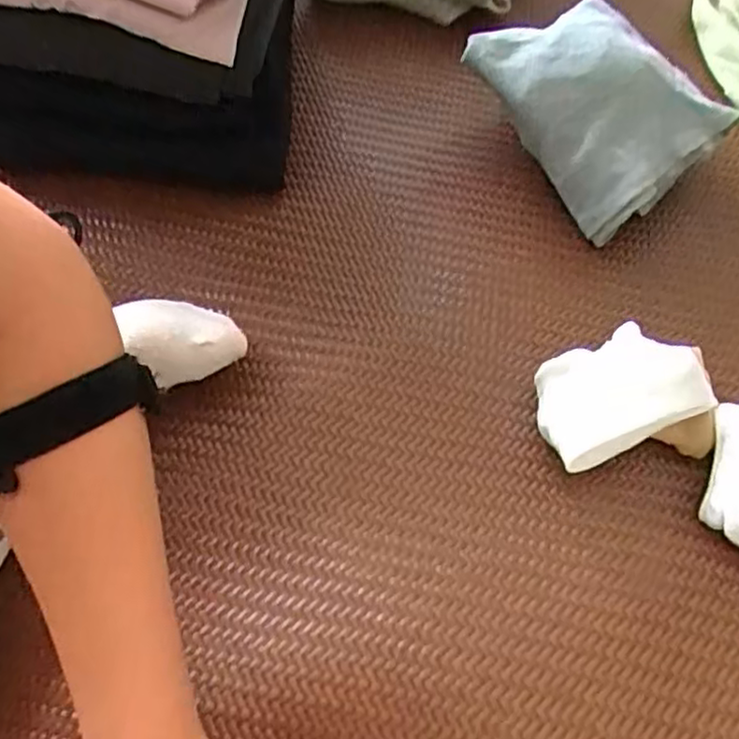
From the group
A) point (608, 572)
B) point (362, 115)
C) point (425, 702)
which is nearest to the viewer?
point (425, 702)

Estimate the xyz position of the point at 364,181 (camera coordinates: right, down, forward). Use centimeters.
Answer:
(-0.4, -14.3, 52.1)

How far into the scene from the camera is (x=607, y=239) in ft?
1.61

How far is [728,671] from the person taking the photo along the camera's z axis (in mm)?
355

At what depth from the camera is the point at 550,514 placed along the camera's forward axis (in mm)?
394

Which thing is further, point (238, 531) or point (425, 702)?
point (238, 531)

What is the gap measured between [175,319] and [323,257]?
12.5cm

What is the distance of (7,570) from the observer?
382mm

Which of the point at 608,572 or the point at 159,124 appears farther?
the point at 159,124

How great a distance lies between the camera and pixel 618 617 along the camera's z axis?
358 mm

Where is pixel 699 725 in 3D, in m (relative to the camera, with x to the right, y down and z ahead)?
(0.162, 0.175, 0.341)

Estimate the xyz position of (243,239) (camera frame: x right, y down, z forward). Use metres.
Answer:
(-0.087, -0.089, 0.474)

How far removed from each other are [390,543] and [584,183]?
28.1 centimetres

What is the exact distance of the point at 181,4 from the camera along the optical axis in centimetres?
37.8

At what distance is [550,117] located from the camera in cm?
47.1

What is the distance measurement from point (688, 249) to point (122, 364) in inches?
15.83

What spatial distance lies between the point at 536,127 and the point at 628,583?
1.006ft

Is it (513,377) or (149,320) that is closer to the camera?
(149,320)

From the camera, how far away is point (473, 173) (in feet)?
1.76

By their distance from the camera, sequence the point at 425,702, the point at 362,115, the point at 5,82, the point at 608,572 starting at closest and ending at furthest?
the point at 425,702 < the point at 608,572 < the point at 5,82 < the point at 362,115

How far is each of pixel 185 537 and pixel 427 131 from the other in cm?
36.8

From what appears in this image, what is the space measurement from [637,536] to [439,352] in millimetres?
157

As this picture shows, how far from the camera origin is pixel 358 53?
2.009ft
